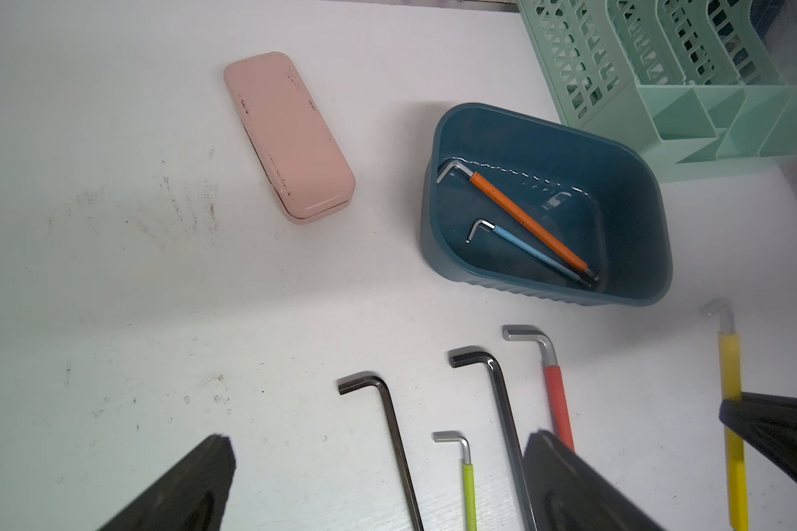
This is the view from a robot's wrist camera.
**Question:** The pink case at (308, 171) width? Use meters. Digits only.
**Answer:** 0.070

